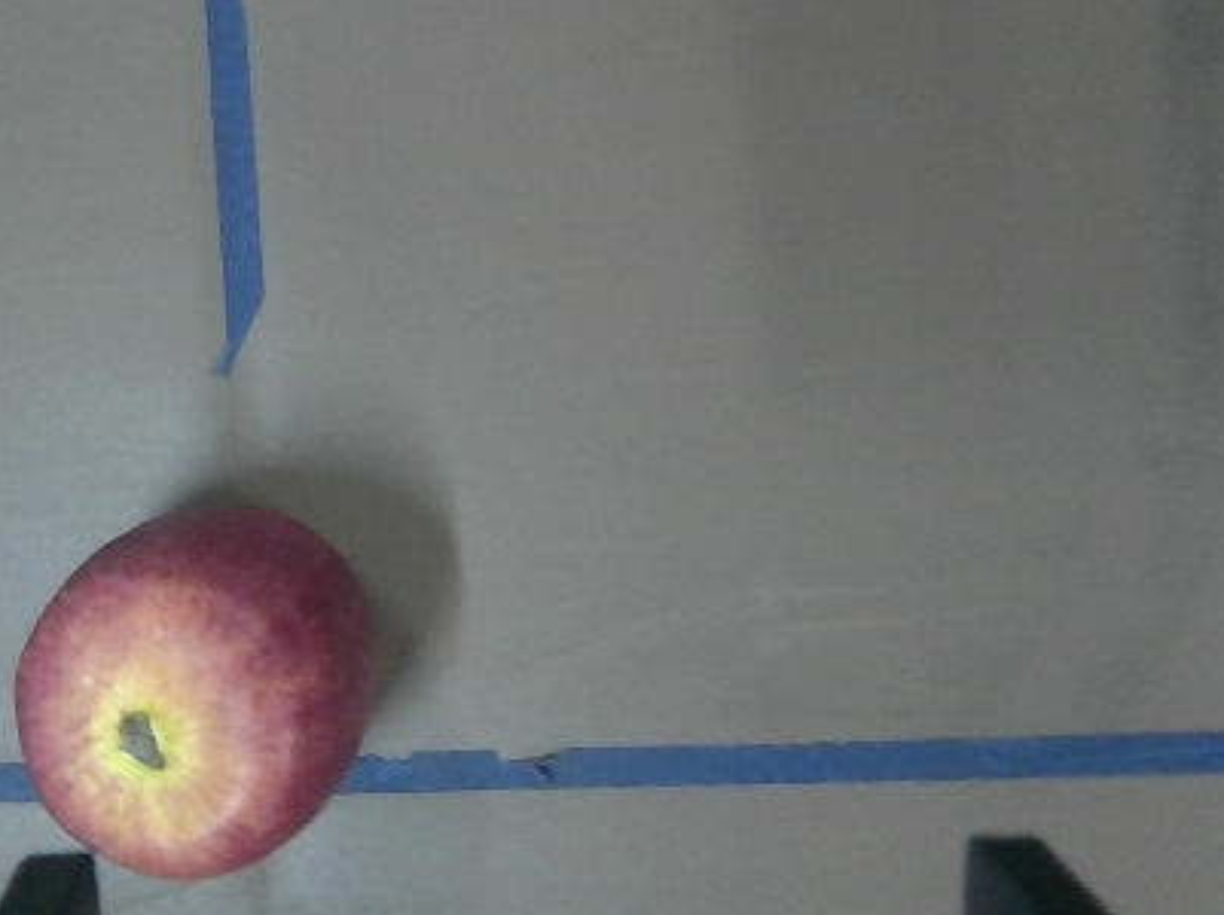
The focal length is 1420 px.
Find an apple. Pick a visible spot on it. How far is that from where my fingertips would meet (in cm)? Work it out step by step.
Where the fingertips would meet: at (522, 873), depth ≈ 16.0 cm
Apple: at (190, 696), depth ≈ 29.0 cm
Forward = object depth − fingertip depth = 29.0 − 16.0 = 13.0 cm
Right of the fingertips ≈ -5.8 cm
Down from the fingertips ≈ 1.1 cm
Straight-line distance = √(forward² + right² + down²) = √(13.0² + (-5.8)² + 1.1²) = 14.3 cm
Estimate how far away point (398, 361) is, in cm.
33.8
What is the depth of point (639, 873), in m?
0.339
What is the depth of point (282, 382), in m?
0.342
